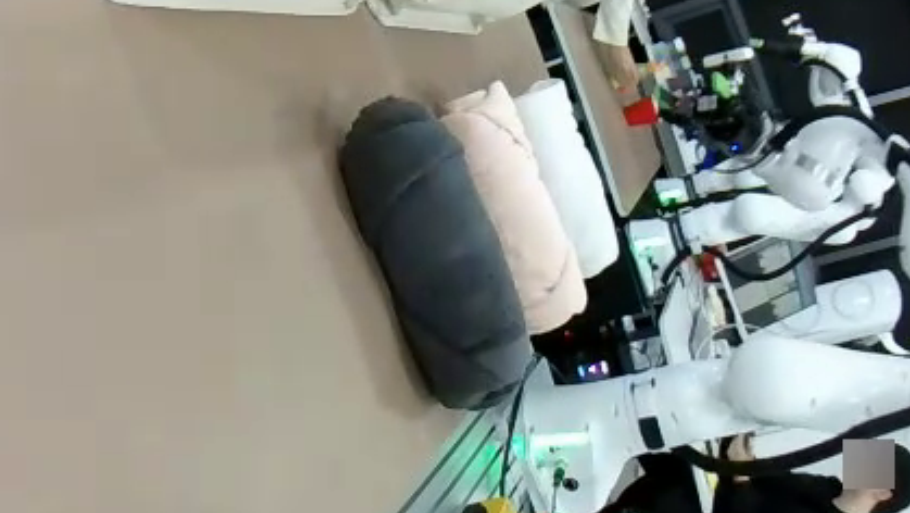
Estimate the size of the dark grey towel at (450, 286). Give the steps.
Physical size ≈ 21.0 cm
Edges: (375, 103), (498, 402)
Size in pixels = √((498 − 375)² + (402 − 103)²) = 323 px
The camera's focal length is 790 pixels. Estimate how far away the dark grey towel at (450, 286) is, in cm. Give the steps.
Depth = focal length × physical size / size in pixels = 790 × 21.0 / 323 = 51.4 cm
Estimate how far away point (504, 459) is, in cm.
96.3
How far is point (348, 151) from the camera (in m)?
0.496
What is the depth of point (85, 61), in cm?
33.1
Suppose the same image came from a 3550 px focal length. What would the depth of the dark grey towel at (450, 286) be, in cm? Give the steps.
Depth = focal length × physical size / size in pixels = 3550 × 21.0 / 323 = 230.8 cm
